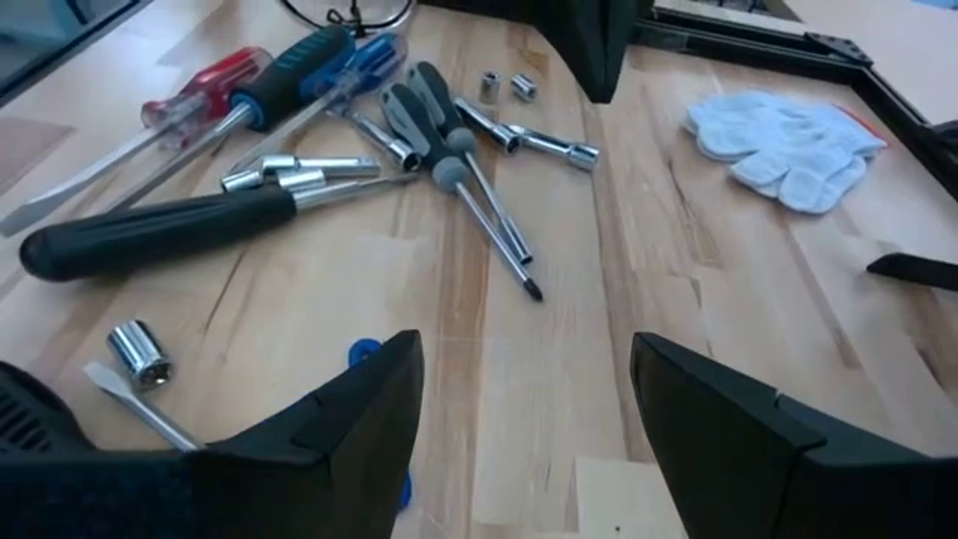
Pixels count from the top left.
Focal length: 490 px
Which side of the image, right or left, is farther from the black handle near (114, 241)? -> right
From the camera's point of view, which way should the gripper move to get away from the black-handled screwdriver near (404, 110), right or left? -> right
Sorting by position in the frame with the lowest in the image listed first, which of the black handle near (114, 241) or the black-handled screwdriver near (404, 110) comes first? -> the black handle
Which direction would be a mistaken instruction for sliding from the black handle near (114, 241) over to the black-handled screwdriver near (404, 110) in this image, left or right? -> left
